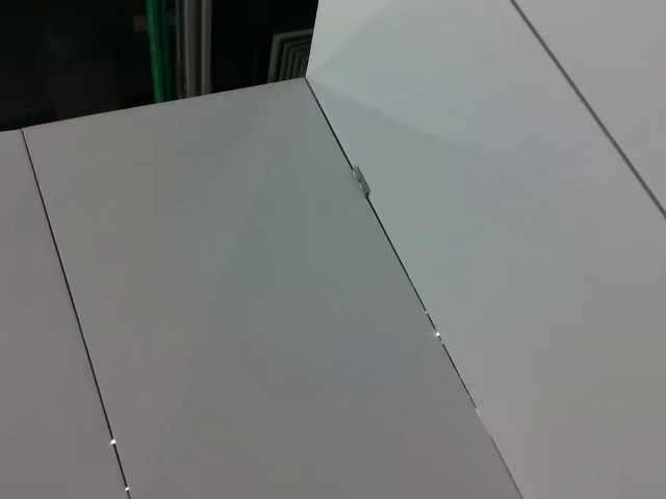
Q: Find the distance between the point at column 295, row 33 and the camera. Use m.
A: about 3.026 m
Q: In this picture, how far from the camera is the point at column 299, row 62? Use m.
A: about 3.201 m
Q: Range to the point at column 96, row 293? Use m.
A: about 0.726 m
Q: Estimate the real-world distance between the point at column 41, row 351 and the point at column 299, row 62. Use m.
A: about 2.738 m
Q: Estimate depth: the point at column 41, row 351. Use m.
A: about 0.681 m
